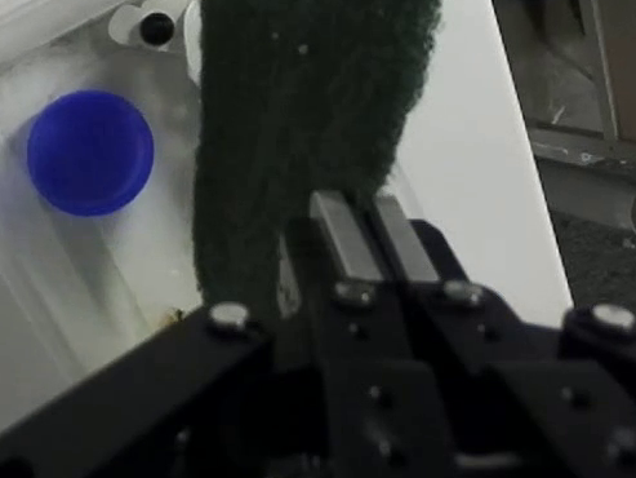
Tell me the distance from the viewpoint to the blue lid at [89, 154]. It's 28.7 cm away.
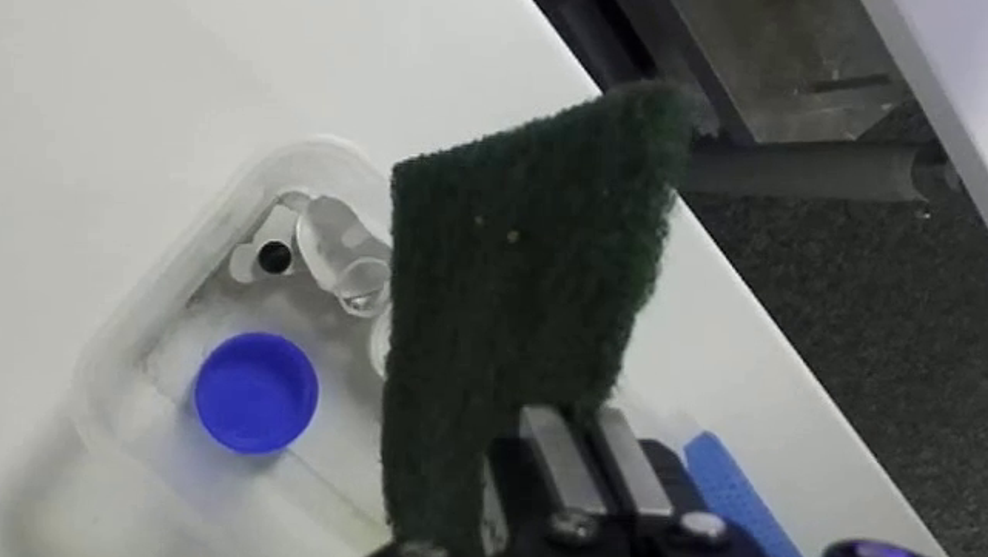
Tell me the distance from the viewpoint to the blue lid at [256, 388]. It's 35.9 cm away.
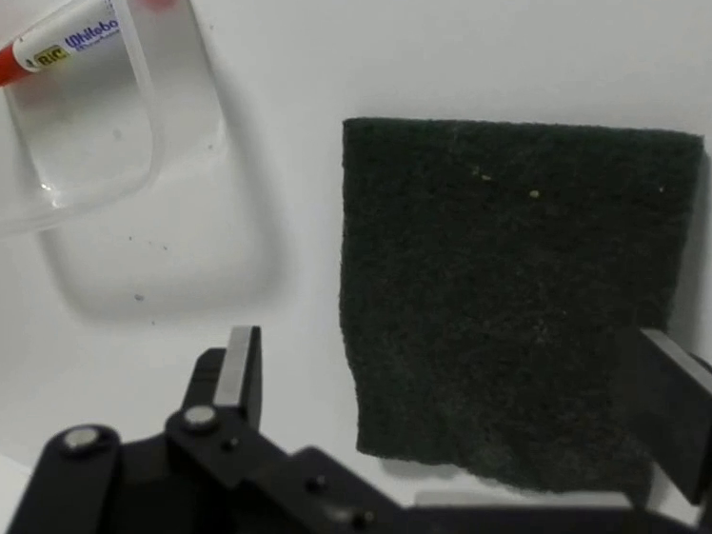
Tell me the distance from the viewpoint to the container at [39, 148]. It's 38.0 cm away.
